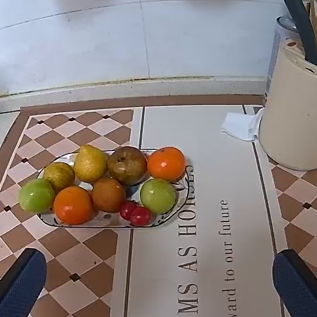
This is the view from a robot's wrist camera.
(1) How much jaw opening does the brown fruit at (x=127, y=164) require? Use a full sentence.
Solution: The brown fruit at (x=127, y=164) is approximately 6.4 cm in width.
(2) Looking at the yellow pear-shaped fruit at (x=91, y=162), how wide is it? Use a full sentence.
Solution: The physical width of the yellow pear-shaped fruit at (x=91, y=162) comes out to 5.7 cm.
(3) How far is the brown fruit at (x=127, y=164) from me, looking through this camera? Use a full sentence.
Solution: The camera is separated from the brown fruit at (x=127, y=164) by 44.9 cm.
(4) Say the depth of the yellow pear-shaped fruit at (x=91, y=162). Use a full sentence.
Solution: The z-distance from the camera to the yellow pear-shaped fruit at (x=91, y=162) is 45.8 cm.
